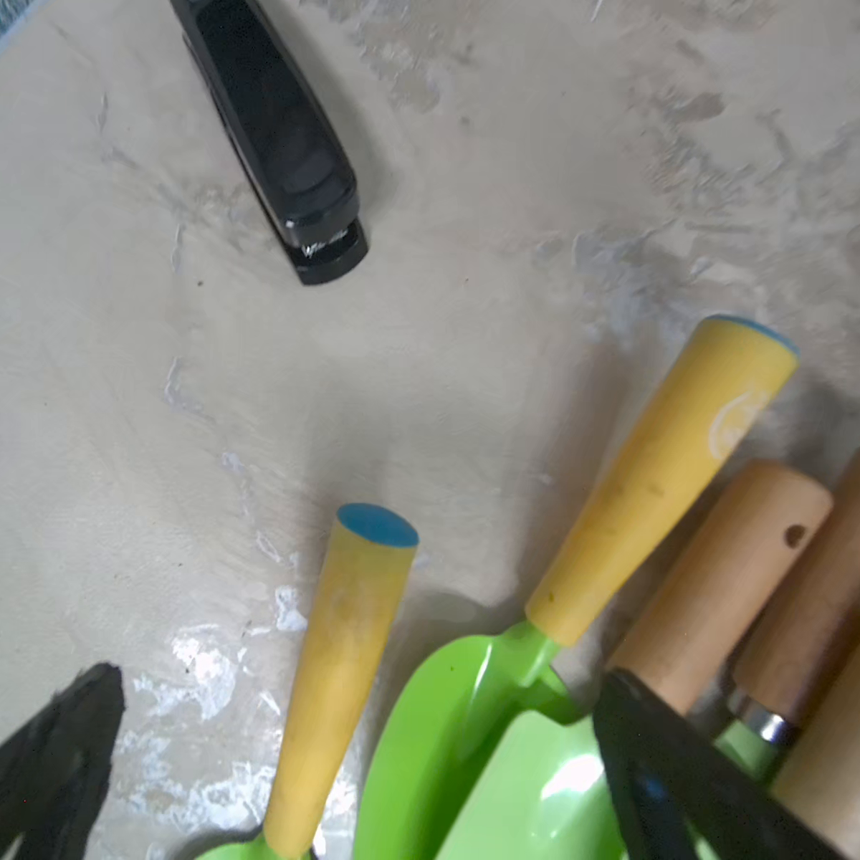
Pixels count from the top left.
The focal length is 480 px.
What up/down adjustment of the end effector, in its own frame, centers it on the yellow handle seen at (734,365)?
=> up by 0.042 meters
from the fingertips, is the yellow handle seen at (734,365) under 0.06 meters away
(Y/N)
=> N
